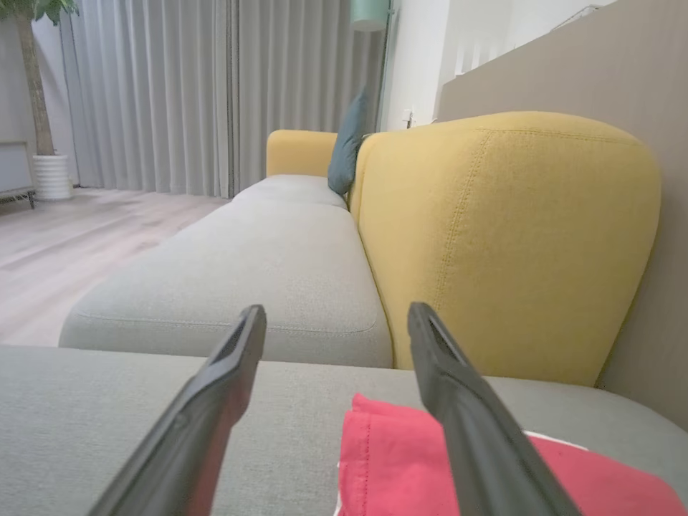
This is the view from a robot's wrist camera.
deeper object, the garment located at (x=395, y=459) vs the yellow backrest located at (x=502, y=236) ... the yellow backrest
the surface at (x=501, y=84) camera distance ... 41.5 inches
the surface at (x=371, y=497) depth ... 7.2 inches
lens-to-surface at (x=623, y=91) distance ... 23.5 inches
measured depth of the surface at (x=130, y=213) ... 103.9 inches
